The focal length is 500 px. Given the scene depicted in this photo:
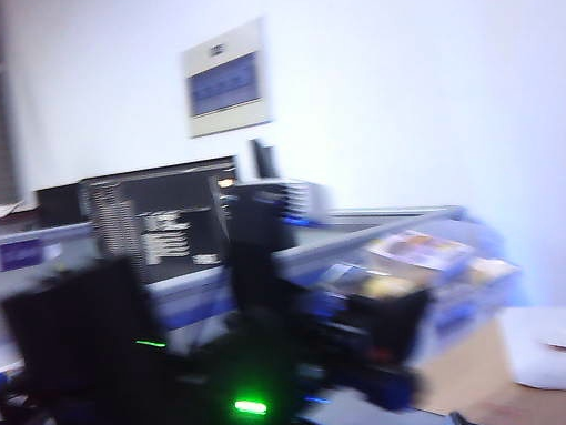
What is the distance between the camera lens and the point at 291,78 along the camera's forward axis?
4.105 feet

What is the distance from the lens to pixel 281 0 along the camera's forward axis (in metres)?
1.24

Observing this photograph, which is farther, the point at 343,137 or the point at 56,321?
the point at 343,137

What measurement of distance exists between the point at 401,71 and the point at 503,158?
0.898ft

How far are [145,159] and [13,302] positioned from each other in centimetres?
177.8

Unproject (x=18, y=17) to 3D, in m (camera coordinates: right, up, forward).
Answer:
(-1.472, 1.087, 2.879)

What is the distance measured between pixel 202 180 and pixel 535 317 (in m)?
0.91

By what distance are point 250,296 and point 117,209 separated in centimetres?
131.6

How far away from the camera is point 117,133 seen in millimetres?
2077

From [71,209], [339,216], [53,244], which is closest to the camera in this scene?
[339,216]

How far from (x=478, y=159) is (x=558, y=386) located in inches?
22.18

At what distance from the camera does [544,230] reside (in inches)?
32.40

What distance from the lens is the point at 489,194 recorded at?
0.89 metres

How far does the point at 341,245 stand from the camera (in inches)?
26.93

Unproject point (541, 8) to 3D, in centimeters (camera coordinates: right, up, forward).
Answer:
(40.4, 31.9, 78.7)

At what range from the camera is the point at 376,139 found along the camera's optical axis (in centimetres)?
107.0

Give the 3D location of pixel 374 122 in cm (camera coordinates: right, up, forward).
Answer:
(19.4, 19.1, 106.7)

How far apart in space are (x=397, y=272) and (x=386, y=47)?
0.80 meters

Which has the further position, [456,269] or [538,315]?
[538,315]

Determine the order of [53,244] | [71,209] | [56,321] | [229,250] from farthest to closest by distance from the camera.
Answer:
[71,209], [53,244], [229,250], [56,321]

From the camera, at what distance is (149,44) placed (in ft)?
5.81

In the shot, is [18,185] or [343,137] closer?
[343,137]

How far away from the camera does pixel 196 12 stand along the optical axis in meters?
1.52
